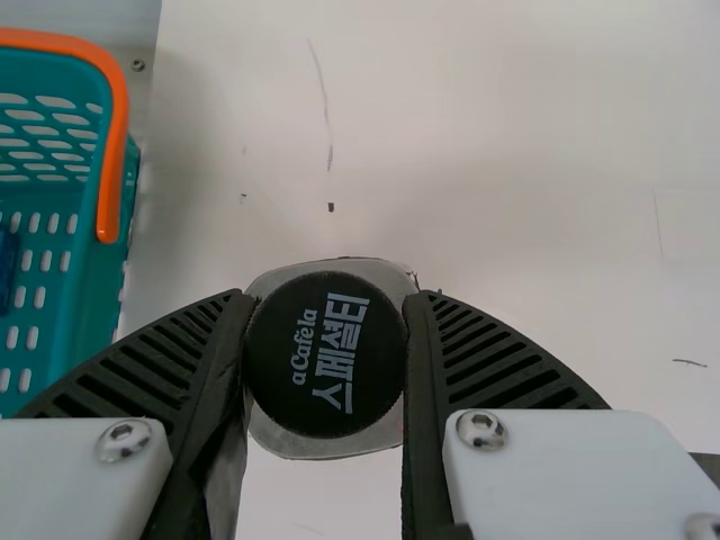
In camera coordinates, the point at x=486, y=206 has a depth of 302 millimeters.
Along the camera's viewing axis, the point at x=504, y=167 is 310 millimeters out.
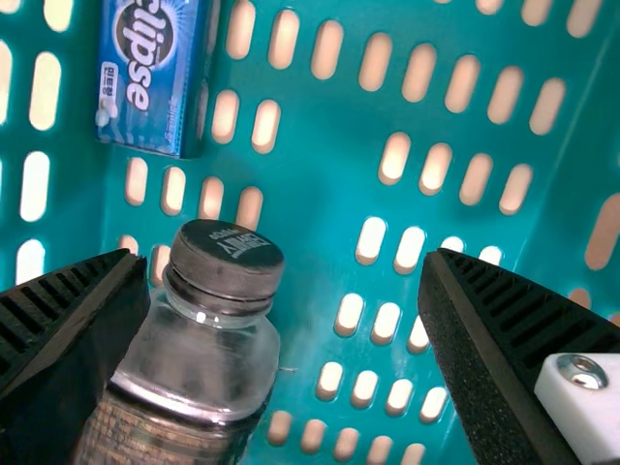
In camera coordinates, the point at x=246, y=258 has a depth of 128 millimeters.
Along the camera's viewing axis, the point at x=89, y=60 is 139 millimeters out.
